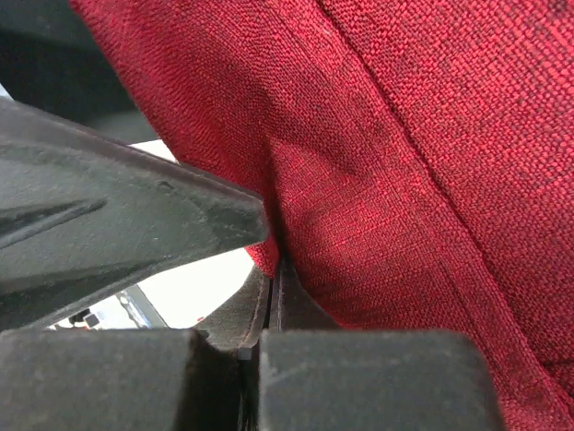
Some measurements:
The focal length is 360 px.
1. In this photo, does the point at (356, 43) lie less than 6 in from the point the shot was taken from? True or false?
true
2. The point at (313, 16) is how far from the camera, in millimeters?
about 80 mm
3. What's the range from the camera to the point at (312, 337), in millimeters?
about 33 mm
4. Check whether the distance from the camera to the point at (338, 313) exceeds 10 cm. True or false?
true
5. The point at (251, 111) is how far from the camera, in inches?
about 4.1 in
